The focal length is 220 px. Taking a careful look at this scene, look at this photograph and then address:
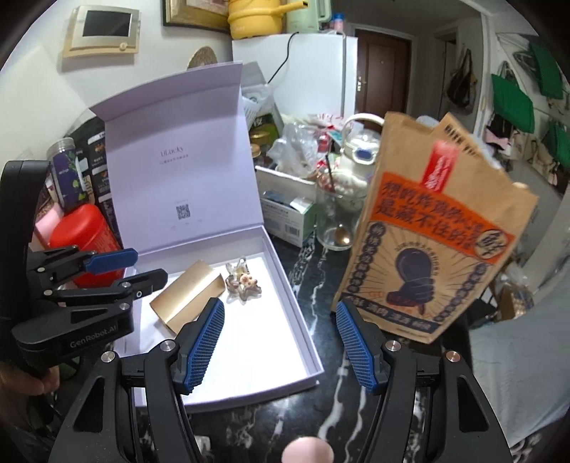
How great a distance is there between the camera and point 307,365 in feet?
0.72

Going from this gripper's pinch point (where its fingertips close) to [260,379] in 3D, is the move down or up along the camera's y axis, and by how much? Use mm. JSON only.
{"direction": "down", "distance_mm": 117}

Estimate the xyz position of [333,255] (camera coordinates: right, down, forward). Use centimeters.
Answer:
(8.6, 2.0, 35.2)

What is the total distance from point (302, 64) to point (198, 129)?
0.67 m

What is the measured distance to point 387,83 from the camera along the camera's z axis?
2434mm

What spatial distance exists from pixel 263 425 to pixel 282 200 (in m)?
0.31

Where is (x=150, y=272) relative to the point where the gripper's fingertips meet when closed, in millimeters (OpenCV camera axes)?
(-106, -13, 25)

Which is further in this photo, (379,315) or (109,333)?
(379,315)

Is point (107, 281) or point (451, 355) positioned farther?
point (107, 281)

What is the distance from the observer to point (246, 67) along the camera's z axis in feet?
1.15

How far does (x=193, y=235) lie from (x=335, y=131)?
1.862ft

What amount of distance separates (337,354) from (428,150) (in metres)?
0.23

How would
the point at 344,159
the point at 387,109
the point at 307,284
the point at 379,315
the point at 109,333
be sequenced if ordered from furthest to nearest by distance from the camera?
1. the point at 387,109
2. the point at 344,159
3. the point at 307,284
4. the point at 379,315
5. the point at 109,333

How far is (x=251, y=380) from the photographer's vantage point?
212 mm

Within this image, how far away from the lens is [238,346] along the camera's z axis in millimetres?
243

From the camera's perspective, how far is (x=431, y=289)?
0.585ft

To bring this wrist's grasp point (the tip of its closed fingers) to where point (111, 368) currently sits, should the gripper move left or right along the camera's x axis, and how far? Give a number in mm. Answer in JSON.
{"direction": "left", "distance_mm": 66}

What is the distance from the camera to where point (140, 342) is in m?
0.23

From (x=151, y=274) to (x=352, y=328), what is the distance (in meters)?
0.15

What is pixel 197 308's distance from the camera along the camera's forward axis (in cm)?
26.3

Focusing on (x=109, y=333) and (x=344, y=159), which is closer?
(x=109, y=333)

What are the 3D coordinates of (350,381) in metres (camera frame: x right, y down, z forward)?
(0.080, 0.159, 0.207)

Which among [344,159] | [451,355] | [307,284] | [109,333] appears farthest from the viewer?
[344,159]

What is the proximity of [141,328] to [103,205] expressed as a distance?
0.21 meters

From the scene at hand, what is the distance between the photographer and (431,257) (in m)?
0.16

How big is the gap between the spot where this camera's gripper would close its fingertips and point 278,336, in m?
0.14

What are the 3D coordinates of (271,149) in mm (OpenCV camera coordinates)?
(-15, -166, 364)
